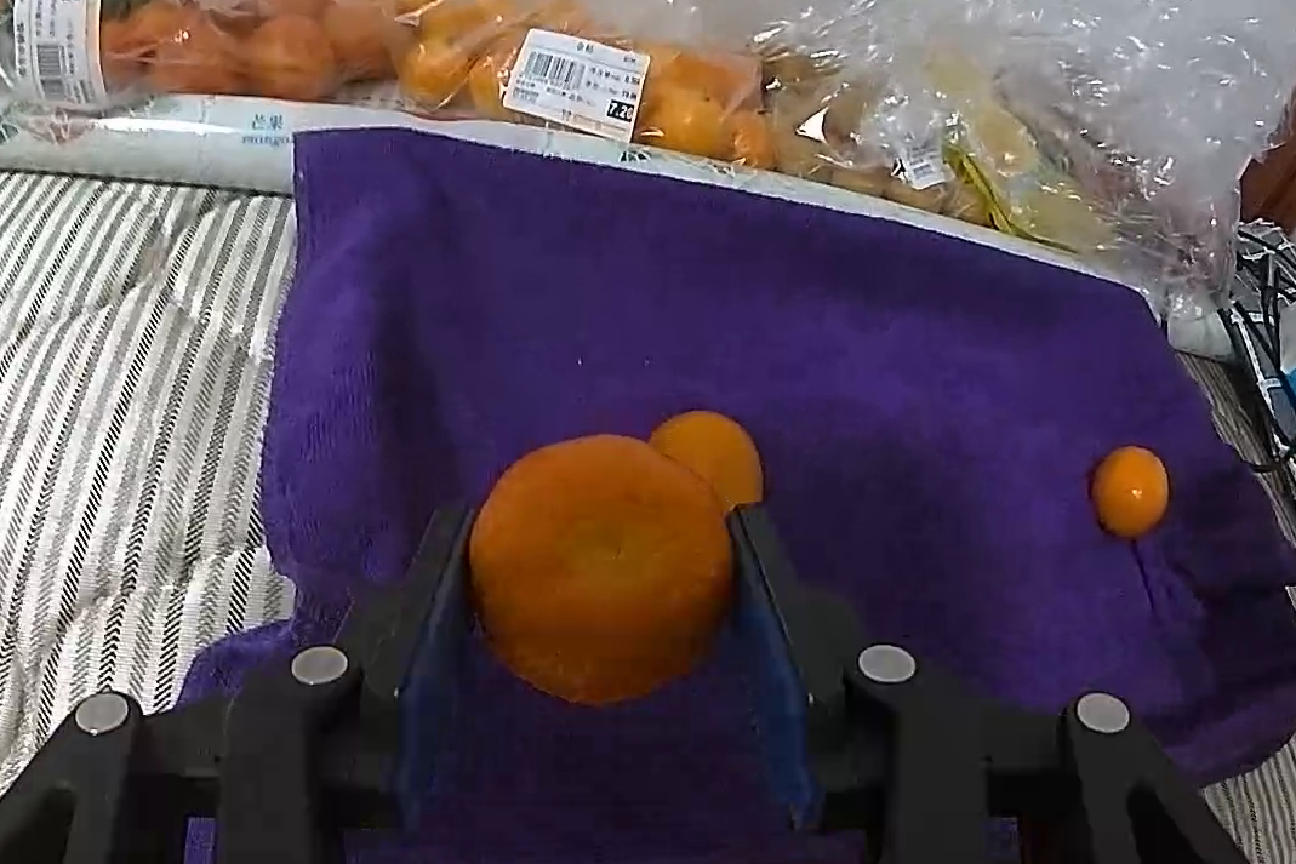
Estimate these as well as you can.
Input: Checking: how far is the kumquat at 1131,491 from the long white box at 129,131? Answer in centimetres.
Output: 37.8 cm
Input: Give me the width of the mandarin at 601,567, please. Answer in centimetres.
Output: 3.7 cm
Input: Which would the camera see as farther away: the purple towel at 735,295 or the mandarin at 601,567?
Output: The purple towel
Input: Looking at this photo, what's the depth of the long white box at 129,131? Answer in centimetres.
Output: 22.0 cm
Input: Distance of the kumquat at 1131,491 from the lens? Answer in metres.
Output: 0.212 m
